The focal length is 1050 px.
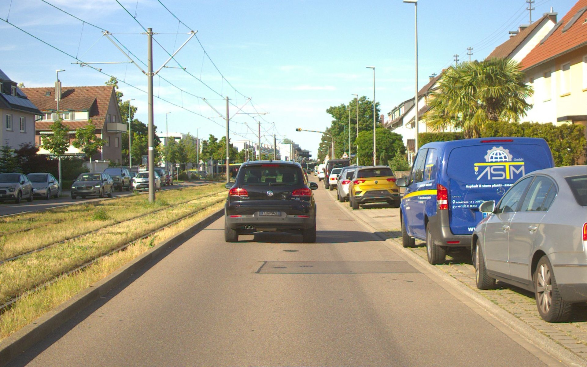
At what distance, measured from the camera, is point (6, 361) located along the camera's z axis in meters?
7.74

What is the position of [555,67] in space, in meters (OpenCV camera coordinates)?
(12.15, -5.16, 48.30)

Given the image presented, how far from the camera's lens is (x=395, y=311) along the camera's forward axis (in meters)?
11.1

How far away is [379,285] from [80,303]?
14.0ft

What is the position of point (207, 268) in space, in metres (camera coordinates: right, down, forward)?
(-1.24, 1.30, 15.41)

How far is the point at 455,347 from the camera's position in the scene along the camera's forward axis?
8.84m

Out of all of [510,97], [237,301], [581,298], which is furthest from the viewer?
[510,97]

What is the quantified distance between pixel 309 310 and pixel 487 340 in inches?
96.3

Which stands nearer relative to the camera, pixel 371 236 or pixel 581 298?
pixel 581 298

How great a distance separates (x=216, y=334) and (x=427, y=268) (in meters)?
6.93

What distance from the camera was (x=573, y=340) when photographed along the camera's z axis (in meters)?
9.09

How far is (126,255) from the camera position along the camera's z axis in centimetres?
1692

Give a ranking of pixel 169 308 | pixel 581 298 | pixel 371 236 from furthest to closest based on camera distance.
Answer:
1. pixel 371 236
2. pixel 169 308
3. pixel 581 298

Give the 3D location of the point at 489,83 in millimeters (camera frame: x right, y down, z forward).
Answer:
(7180, -3458, 37981)

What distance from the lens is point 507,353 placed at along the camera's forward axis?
8583 millimetres

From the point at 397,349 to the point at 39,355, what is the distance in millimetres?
2946

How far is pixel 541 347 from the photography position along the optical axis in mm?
8874

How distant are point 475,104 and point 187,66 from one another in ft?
39.4

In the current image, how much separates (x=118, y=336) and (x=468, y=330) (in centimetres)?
322

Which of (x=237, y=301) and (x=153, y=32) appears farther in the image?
(x=153, y=32)

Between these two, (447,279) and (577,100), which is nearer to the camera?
(447,279)

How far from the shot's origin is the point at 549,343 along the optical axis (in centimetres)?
897

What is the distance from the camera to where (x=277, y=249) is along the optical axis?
63.3 ft
